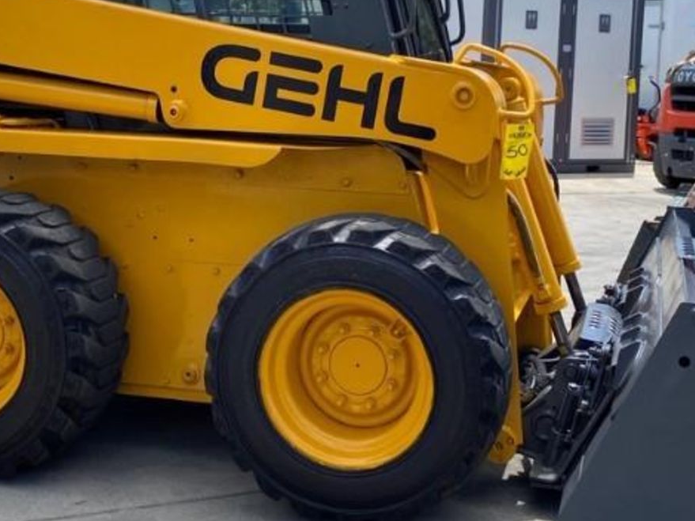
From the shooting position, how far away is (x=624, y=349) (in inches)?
154

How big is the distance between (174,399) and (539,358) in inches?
57.5

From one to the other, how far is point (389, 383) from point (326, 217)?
611 mm

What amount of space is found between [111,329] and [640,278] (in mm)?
2366

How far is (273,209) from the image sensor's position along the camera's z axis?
398 cm

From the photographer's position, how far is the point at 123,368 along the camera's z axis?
413 centimetres

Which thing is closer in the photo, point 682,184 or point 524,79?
point 524,79

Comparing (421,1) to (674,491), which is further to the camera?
(421,1)

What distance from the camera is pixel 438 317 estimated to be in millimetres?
3444

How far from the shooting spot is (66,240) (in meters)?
3.83

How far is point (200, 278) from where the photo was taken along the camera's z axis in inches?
160

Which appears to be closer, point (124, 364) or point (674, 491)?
point (674, 491)

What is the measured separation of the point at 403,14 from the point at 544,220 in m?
1.33

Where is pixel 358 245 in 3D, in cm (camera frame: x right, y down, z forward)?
(4, -5, 350)

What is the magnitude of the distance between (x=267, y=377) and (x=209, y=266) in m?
0.60

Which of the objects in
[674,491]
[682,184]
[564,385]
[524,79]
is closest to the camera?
[674,491]

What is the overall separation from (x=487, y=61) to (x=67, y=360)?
2.40 meters

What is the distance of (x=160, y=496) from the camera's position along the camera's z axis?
3.97 metres

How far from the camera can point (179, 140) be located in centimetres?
382

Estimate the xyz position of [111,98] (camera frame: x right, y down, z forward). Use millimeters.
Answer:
(-849, -584, 3905)

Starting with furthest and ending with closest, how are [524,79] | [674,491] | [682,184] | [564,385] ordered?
[682,184]
[524,79]
[564,385]
[674,491]

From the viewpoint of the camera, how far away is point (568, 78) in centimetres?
1565

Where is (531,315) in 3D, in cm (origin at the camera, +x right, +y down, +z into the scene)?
(77, 23, 462)
